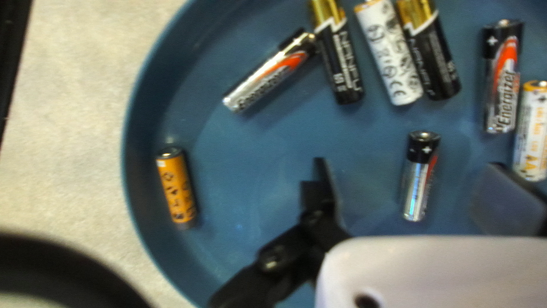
For the orange battery at (176,186), the width is 1.5 cm.
From the camera's viewpoint, the farther of the white battery at (390,54) and the orange battery at (176,186) is the orange battery.
Looking through the camera, the silver-and-black battery at (419,176) is about 15.7 cm away.
